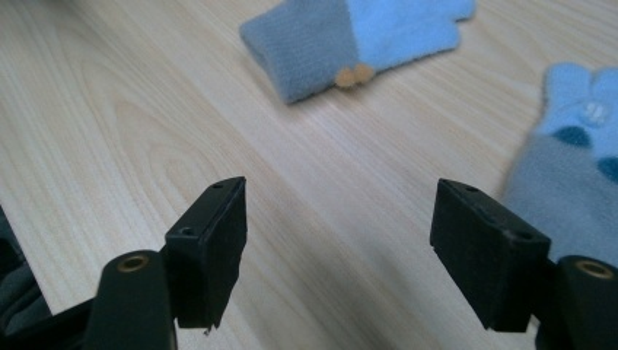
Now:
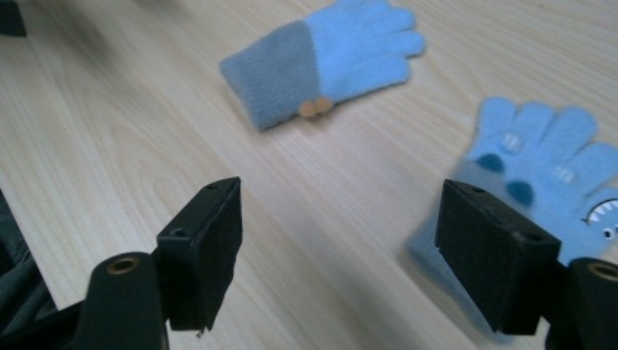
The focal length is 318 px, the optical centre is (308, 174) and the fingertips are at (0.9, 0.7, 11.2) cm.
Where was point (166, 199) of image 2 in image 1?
[181, 183]
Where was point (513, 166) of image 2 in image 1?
[602, 141]
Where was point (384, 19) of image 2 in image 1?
out of view
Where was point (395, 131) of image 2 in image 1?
[447, 104]
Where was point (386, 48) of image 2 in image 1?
[432, 11]
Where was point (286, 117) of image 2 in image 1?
[320, 87]
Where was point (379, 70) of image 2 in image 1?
[425, 35]
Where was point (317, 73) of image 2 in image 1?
[353, 38]
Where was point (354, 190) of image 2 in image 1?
[404, 171]
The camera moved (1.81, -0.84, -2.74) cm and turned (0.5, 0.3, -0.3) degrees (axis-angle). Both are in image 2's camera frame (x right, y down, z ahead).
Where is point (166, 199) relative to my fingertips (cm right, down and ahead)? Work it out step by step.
Same point in image 1: (181, 183)
Lens distortion: small
Corrected for the turn = (181, 183) rotated by (-0.5, -0.3, 0.3) degrees = (179, 185)
Parallax in y = 185 − 199 = -14 px
Pixels from centre = 185 − 174 = 11 px
Depth = (focal length × move down − pixels from centre × move ahead) / parallax = (318 × (-0.84) − 11 × (-2.74)) / (-14) = (-267.12 − (-30.14)) / (-14) = -236.98 / (-14) = 16.9 cm
Right of the camera = (x − centre x) × depth / focal length = (166 − 308) × 16.9 / 318 = -7.5 cm
Down from the camera = (y − centre y) × depth / focal length = (199 − 174) × 16.9 / 318 = 1.3 cm
From the fingertips = (right, down, depth) − fingertips = (-7.5, 1.3, 16.9) − (0.9, 0.7, 11.2) = (-8.4, 0.6, 5.7) cm
Would closing now pinch that exact spot? no
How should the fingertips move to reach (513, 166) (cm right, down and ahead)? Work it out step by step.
Same point in image 1: (602, 141)
Lens distortion: small
Corrected for the turn = (602, 141) rotated by (-0.5, -0.3, 0.3) degrees = (599, 145)
Parallax in x = 599 − 513 = 86 px
Pixels from centre = 599 − 308 = 291 px
Depth = (focal length × move right − pixels from centre × move ahead) / parallax = (318 × 1.81 − 291 × (-2.74)) / 86 = (575.58 − (-797.34)) / 86 = 1372.92 / 86 = 16.0 cm
Right of the camera ≈ 10.5 cm
Down from the camera ≈ -0.4 cm
From the fingertips = (right, down, depth) − fingertips = (10.5, -0.4, 16.0) − (0.9, 0.7, 11.2) = (9.6, -1.1, 4.8) cm
Would closing now pinch that exact spot? no
